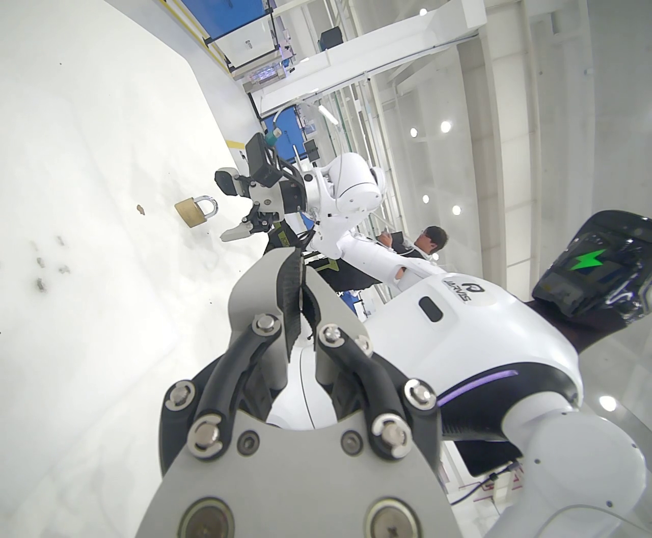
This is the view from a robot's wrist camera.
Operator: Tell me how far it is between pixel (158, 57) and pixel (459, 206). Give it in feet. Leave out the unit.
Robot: 16.9
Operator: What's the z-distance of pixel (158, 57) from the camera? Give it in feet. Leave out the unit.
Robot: 1.6
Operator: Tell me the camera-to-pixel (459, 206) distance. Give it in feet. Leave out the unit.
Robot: 14.7
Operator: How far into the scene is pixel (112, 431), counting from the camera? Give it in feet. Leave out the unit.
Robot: 0.6
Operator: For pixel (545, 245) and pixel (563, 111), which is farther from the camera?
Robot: pixel (545, 245)
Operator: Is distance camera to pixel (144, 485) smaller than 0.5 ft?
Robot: no
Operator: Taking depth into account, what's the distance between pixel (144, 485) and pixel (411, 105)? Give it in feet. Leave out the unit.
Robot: 19.6
